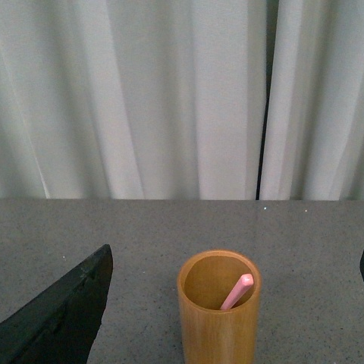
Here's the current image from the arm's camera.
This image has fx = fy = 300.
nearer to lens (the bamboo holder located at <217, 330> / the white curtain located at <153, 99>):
the bamboo holder
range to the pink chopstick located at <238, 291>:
204 mm
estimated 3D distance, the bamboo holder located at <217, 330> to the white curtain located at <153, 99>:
421 mm
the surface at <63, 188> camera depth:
679 mm
